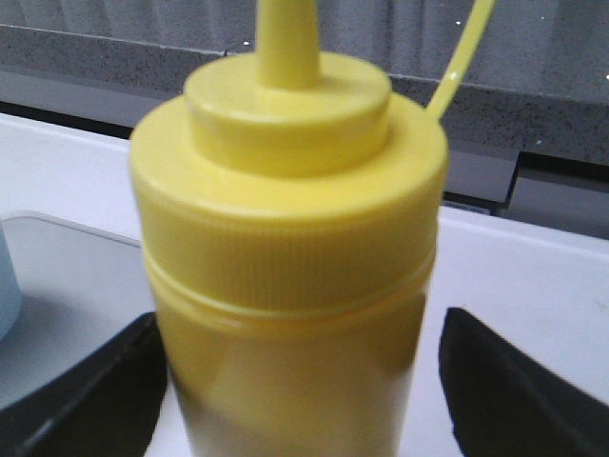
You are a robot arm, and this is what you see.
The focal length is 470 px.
1. Which one is deeper in the image, the surface at (293, 164) or the surface at (76, 349)? Reply in plain English.
Comparing how far the surface at (76, 349) and the surface at (293, 164) are from the camera, the farther is the surface at (76, 349).
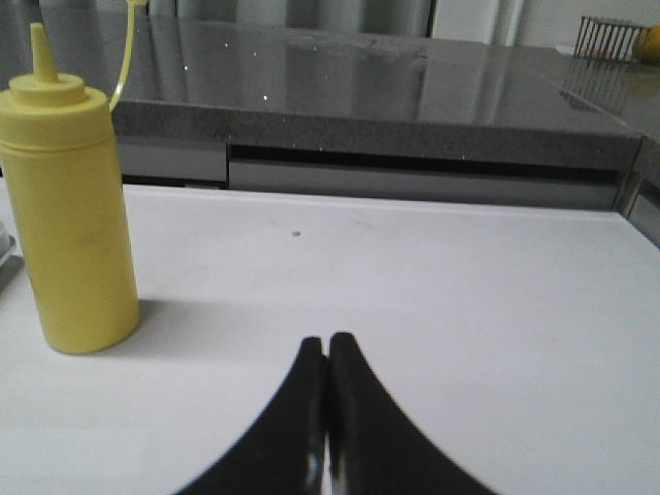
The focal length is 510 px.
2. Which one is deeper in the image, the surface at (249, 458) or the surface at (301, 275)? Reply in plain English.
Comparing how far the surface at (301, 275) and the surface at (249, 458) are from the camera, the farther is the surface at (301, 275).
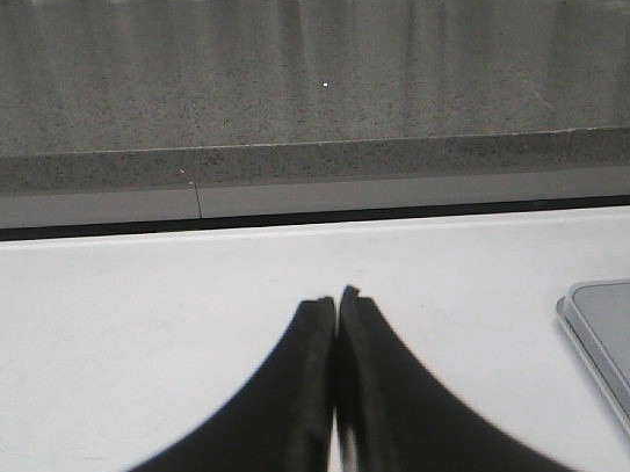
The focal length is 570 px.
3. Which one is deeper in the image, the surface at (60, 100) or the surface at (600, 334)? Reply in plain English.
Comparing how far the surface at (600, 334) and the surface at (60, 100) are from the camera, the farther is the surface at (60, 100).
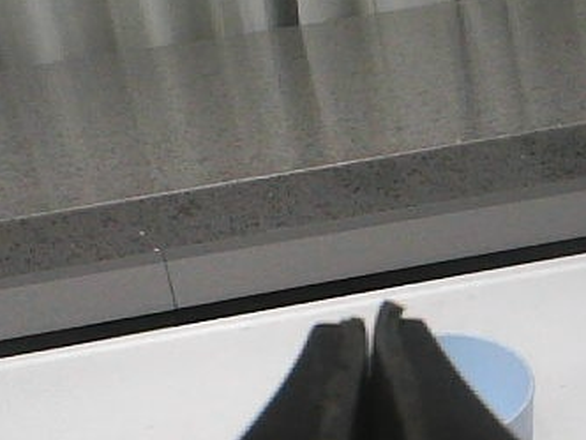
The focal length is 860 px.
4. Which one is deeper in the image, the surface at (408, 357) or the surface at (394, 126)? Reply in plain English.
Comparing how far the surface at (394, 126) and the surface at (408, 357) are from the camera, the farther is the surface at (394, 126).
